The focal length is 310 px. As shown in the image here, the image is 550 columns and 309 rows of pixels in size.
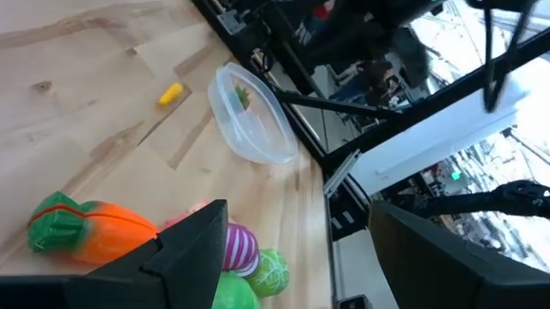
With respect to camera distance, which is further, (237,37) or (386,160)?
(386,160)

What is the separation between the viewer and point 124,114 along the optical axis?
1.026 feet

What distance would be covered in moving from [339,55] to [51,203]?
28.1cm

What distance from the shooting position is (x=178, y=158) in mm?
349

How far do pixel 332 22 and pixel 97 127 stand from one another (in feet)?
0.832

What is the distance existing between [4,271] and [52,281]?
0.646ft

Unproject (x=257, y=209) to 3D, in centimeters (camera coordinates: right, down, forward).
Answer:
(-2.5, 7.9, 43.6)

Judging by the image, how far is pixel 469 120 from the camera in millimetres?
3370

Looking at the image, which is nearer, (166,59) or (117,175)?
(117,175)

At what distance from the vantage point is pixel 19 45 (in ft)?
0.827

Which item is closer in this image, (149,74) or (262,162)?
(149,74)

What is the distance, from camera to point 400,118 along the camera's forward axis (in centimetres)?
72.3

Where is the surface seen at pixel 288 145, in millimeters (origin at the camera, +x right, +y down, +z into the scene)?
(25, -17, 579)

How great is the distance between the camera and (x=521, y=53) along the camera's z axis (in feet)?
2.074

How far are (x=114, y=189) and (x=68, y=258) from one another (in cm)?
7.0

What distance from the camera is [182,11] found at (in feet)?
1.867

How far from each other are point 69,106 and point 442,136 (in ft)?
12.566

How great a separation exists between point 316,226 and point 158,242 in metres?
0.536

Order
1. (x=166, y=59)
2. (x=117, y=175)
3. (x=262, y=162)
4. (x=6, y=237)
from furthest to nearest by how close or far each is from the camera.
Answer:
(x=262, y=162)
(x=166, y=59)
(x=117, y=175)
(x=6, y=237)

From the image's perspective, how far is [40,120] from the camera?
23.4cm

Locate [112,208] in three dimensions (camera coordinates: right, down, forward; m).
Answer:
(-0.109, 0.036, 0.203)

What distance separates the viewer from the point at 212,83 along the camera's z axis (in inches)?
18.81

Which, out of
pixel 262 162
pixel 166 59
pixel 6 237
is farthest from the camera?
pixel 262 162
